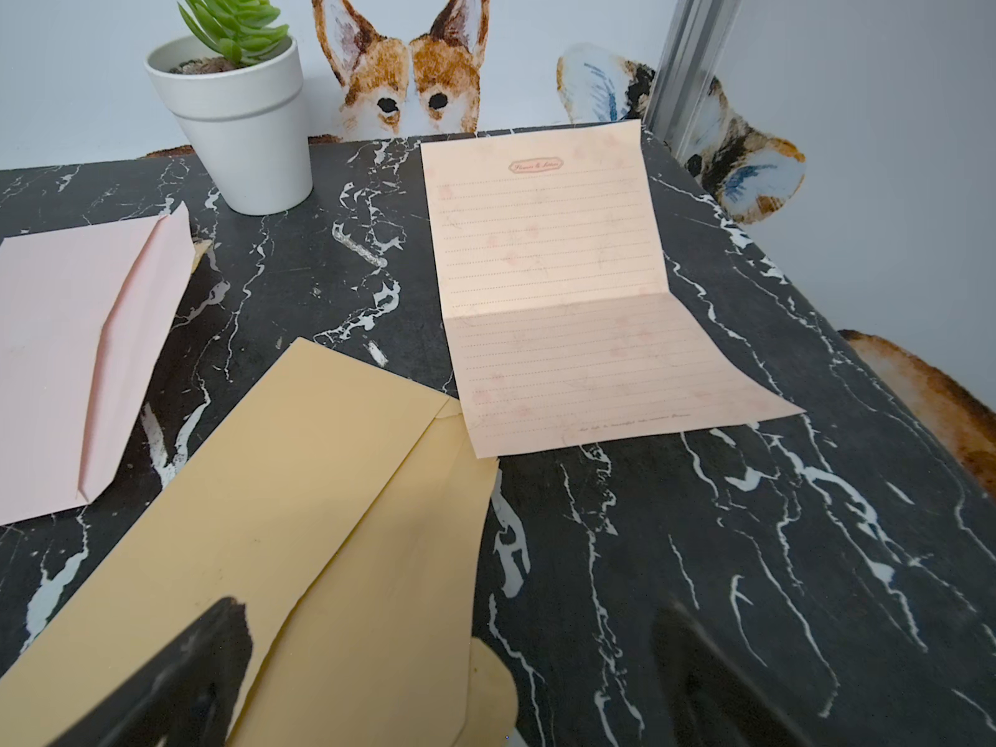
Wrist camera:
In 3D, how far are the fingertips from the tan kraft-paper envelope at column 271, row 516? Use a full sentence.
Distance from the claw tips to the tan kraft-paper envelope at column 271, row 516 is estimated at 11.0cm.
